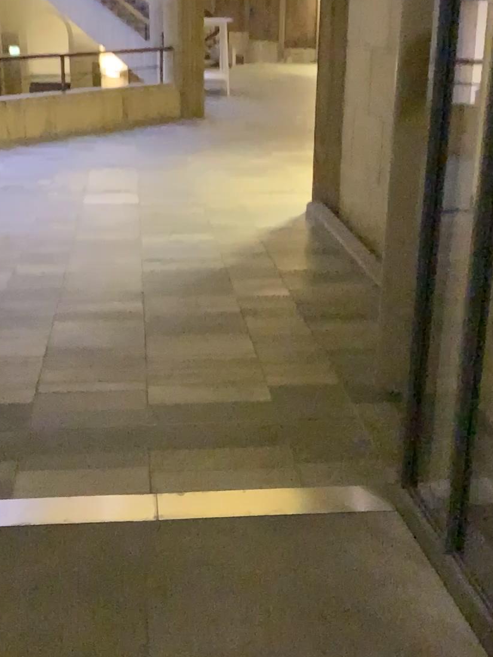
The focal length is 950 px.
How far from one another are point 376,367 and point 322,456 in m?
0.76

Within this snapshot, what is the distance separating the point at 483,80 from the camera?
7.38 feet

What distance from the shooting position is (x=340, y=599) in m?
2.55

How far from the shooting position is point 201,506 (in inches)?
118

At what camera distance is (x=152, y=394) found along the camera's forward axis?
150 inches

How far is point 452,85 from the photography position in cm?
242

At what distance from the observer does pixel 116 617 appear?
8.04ft

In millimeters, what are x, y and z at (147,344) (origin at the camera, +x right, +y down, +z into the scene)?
(-451, 75, 4347)

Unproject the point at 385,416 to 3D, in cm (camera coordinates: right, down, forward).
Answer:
(52, 33, 362)

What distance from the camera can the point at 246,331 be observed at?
4.51 metres

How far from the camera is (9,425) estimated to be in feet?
11.5

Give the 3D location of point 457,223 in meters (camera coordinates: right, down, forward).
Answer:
(0.55, -0.27, 2.51)

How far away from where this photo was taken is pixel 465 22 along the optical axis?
2.31m
